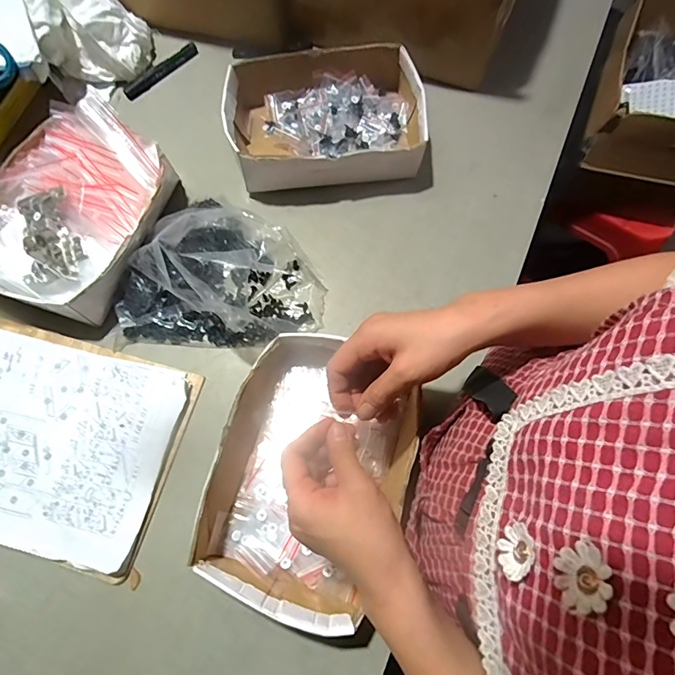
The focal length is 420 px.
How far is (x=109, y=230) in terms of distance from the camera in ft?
1.717

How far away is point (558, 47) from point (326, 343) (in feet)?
2.593

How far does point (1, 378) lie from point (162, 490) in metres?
0.233

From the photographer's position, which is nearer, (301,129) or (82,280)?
(82,280)

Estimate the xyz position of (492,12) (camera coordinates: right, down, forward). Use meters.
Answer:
(0.194, -0.407, 0.532)

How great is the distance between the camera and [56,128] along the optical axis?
53.5cm

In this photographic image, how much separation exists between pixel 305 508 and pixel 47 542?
308mm

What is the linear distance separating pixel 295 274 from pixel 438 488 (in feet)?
1.008

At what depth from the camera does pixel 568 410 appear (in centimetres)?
21.9

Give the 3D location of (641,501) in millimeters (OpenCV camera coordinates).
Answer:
(125, 67, 175)

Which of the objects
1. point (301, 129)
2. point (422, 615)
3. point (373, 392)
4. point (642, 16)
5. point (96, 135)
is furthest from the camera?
point (642, 16)

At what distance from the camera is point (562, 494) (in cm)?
20.5

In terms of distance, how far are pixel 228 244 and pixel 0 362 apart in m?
0.304

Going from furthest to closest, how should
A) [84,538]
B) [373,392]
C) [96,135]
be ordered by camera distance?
[96,135], [84,538], [373,392]

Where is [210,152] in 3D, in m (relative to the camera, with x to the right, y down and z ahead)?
(-0.182, -0.265, 0.608)

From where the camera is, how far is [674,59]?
81.9 cm

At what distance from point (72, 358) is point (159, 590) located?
27.4 cm

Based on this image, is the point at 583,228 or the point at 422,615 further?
the point at 583,228

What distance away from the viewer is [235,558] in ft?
1.376

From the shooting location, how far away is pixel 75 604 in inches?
16.58

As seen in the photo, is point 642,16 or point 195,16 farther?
point 642,16

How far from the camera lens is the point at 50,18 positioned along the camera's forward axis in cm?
56.9

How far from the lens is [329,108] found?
0.589m
